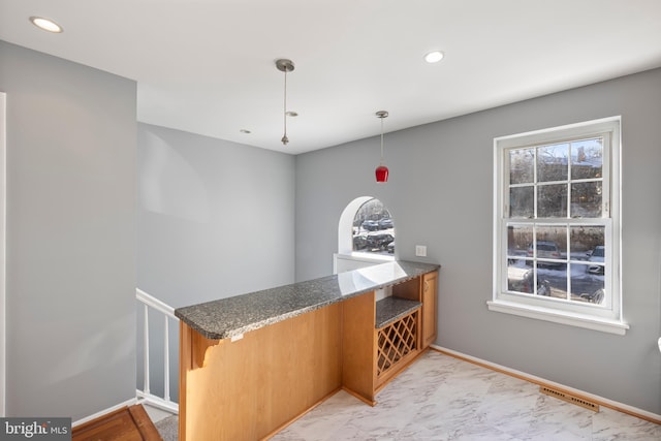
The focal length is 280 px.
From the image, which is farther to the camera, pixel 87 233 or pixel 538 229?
pixel 538 229

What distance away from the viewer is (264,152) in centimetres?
405

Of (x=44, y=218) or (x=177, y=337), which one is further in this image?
(x=177, y=337)

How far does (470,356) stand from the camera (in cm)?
265

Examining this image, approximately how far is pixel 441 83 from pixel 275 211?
9.32ft

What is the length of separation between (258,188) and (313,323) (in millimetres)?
2510

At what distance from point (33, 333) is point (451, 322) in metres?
3.20

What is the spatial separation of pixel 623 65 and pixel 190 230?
4.02 meters

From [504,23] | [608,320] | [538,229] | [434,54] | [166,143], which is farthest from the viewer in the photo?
[166,143]

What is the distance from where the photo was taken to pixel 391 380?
228 centimetres

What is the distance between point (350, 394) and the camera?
2092 mm

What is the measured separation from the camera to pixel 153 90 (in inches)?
88.1

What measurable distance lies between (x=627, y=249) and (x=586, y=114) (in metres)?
1.02

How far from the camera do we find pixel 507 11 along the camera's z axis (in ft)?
4.47

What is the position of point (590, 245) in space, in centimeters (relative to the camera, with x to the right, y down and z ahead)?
(200, 19, 216)

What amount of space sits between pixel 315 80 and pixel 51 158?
1793 millimetres

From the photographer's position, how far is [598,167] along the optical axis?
2.12 m

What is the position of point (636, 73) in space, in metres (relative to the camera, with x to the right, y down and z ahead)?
(2.09, -1.00, 1.91)

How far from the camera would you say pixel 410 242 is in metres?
3.11

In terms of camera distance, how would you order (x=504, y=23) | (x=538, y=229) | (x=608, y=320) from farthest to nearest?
(x=538, y=229)
(x=608, y=320)
(x=504, y=23)

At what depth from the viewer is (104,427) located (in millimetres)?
1854

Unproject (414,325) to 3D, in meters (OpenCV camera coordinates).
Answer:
(0.78, 0.98, 2.61)

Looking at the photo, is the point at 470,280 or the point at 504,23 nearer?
the point at 504,23
